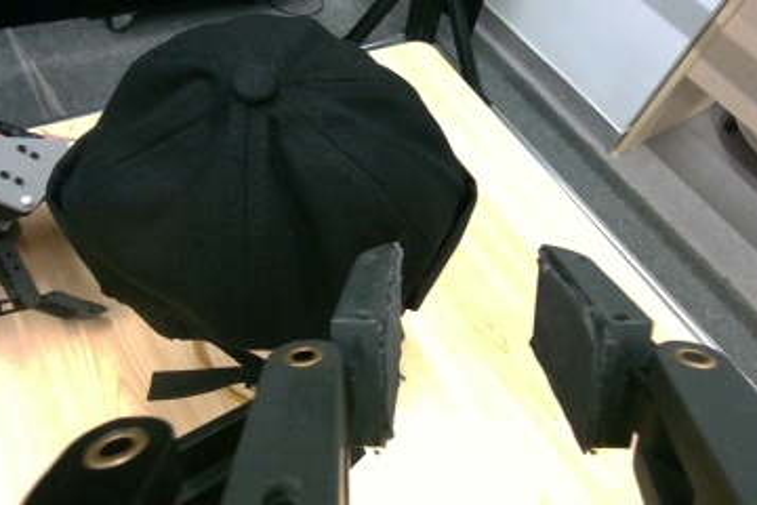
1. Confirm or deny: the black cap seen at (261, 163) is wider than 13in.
Nope.
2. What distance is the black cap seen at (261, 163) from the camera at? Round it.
About 7in from the camera.
